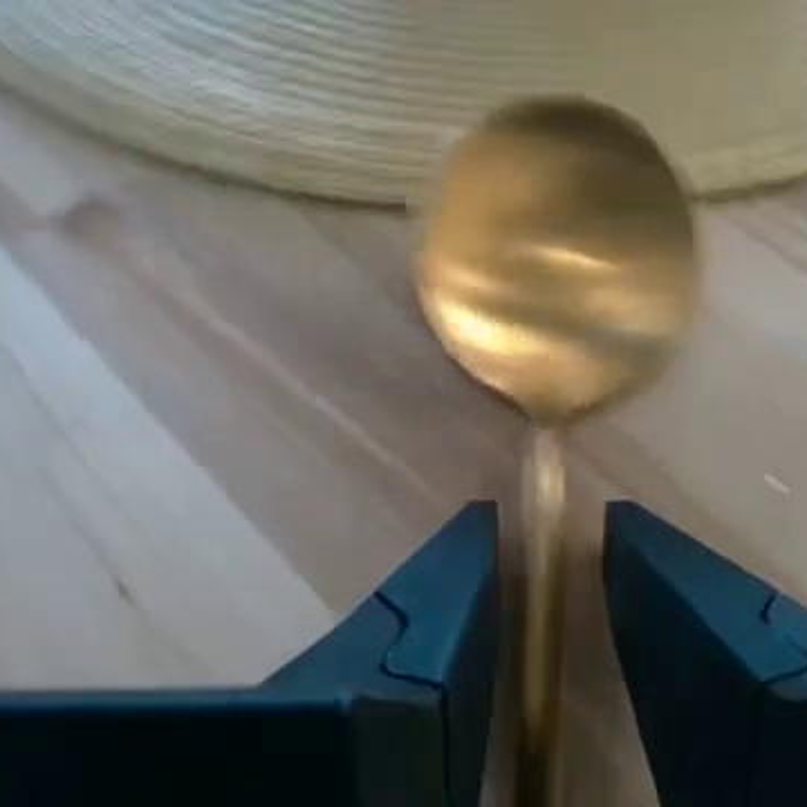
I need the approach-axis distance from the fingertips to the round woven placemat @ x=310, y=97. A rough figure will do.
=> 7 cm
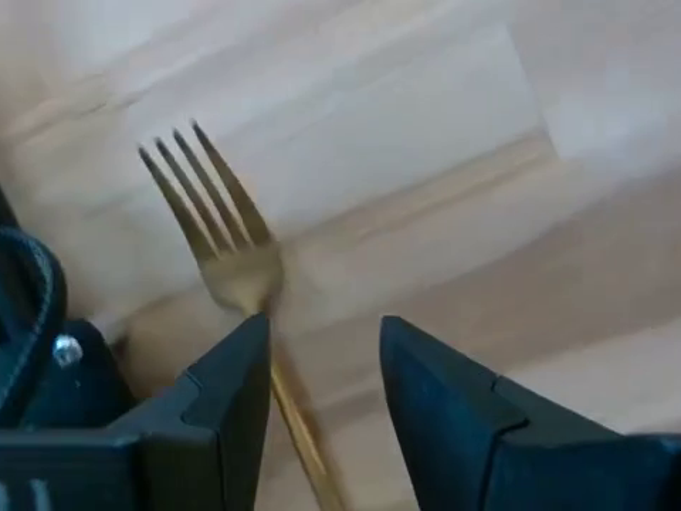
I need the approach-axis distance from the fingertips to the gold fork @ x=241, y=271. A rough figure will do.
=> 6 cm
